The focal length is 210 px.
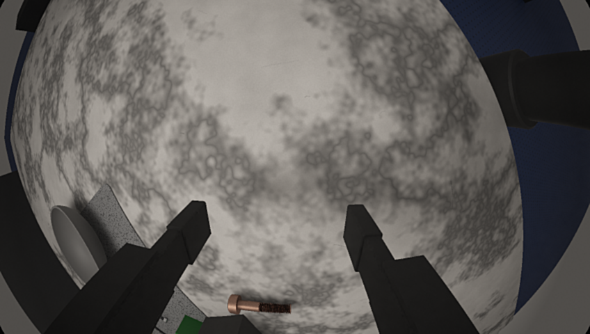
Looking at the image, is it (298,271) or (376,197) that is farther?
(298,271)

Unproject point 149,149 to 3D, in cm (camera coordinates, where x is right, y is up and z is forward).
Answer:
(-13.6, 1.7, 16.3)

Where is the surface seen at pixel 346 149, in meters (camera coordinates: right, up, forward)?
(0.039, 0.014, 0.156)

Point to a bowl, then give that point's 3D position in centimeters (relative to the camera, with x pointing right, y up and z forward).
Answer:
(77, 242), at (-36.3, -12.6, 19.3)

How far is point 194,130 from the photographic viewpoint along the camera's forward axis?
15.7 centimetres

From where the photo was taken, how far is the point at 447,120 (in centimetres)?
14.6

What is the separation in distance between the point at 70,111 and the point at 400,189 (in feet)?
1.331

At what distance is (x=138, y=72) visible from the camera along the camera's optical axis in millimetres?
146

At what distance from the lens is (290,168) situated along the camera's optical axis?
16.1cm

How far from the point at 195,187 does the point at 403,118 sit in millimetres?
184

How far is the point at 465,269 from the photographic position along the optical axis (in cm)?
18.2

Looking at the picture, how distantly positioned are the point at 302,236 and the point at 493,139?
0.221 m

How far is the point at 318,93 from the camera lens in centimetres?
14.7

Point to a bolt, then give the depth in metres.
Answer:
(254, 306), 0.181 metres

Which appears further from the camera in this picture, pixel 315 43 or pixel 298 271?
pixel 298 271

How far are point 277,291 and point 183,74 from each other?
22.7 centimetres

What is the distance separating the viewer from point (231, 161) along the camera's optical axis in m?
0.162

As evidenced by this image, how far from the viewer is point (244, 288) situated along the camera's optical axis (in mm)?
193
